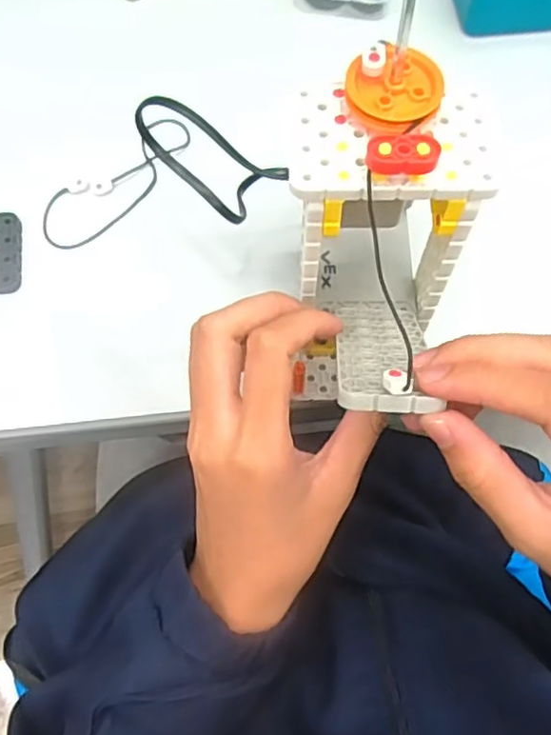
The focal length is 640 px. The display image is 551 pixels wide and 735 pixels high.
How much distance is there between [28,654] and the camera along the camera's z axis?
41.8cm

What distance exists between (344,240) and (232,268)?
7.8 cm

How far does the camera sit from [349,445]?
0.883 ft

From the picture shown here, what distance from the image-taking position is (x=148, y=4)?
1.478 feet

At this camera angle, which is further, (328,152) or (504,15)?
(504,15)

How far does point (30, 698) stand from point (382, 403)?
0.283 m

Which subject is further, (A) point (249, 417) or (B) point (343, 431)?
(B) point (343, 431)

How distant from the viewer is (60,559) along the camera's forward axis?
466mm

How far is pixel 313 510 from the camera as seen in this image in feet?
0.869

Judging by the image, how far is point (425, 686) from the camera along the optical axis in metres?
0.292

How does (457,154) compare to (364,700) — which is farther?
(364,700)

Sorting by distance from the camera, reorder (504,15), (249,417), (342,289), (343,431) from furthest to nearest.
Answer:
(504,15)
(342,289)
(343,431)
(249,417)

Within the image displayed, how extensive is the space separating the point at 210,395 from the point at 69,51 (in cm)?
30.2

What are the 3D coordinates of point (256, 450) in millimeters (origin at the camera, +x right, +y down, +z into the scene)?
(-7, 32, 243)

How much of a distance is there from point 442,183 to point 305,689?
0.237 metres

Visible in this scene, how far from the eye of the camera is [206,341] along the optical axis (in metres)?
0.253

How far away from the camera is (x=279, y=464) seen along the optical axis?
246 mm

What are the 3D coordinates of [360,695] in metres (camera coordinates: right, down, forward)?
(0.040, 0.155, 0.293)

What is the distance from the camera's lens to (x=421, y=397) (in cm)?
21.6

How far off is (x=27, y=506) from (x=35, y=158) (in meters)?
0.538

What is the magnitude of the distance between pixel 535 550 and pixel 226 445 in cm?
12.0

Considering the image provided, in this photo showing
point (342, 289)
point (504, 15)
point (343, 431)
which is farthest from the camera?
point (504, 15)

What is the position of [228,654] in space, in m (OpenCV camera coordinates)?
(-0.020, 0.123, 0.270)
